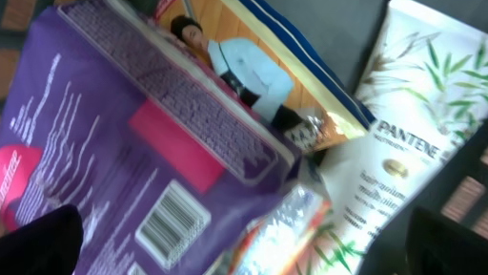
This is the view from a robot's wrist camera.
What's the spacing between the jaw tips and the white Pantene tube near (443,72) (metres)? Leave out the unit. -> 0.138
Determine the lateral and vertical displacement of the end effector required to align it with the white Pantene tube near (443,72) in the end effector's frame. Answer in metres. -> 0.108 to the right / 0.021 up
